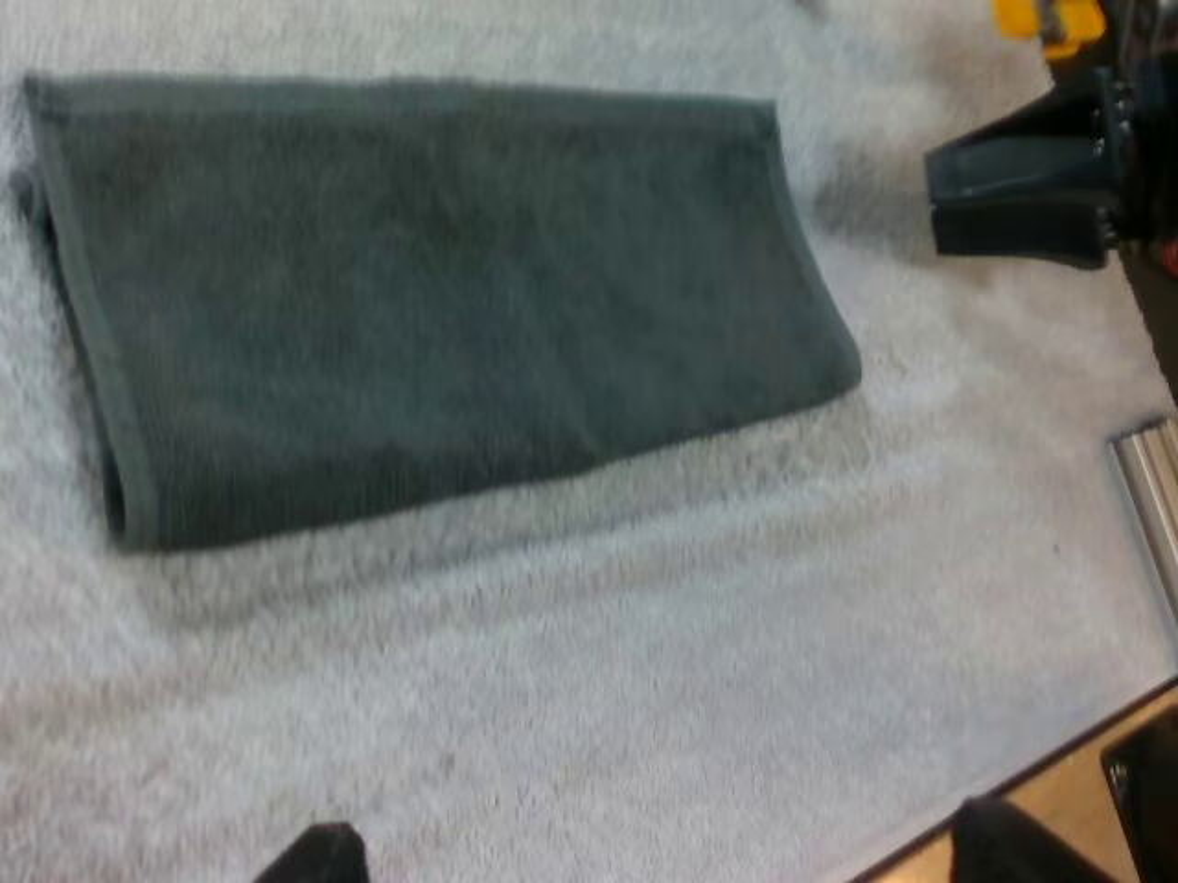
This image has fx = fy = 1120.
Prompt: What would you say the width of the folded towel is in meters? Roughly is fine. Leave out the unit.
Response: 0.14

Prompt: I'd like the distance from the camera to the folded towel. I need it in meters. Roughly is fine. Leave out the unit.
Response: 0.37

